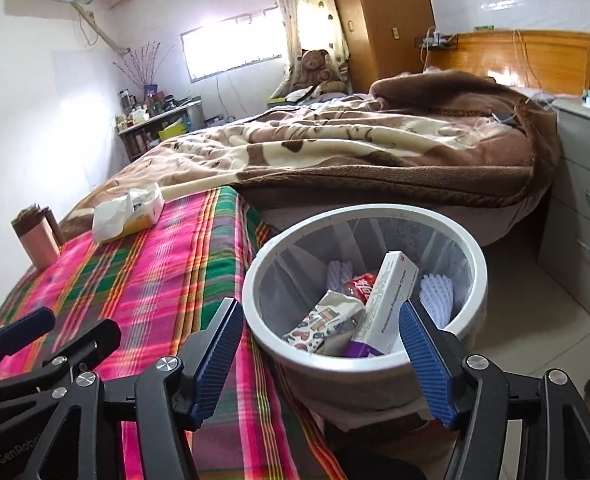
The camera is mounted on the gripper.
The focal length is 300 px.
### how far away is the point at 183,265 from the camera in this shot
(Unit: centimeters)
About 36.4 cm from the camera.

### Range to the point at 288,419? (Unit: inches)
The point at 288,419 sits about 7.9 in away.

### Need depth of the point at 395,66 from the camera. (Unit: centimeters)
It's 174.6 cm away.

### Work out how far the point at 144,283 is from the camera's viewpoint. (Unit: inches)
I'd estimate 13.8 in.

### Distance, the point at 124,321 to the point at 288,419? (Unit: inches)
About 8.5 in.

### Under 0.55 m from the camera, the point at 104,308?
Yes

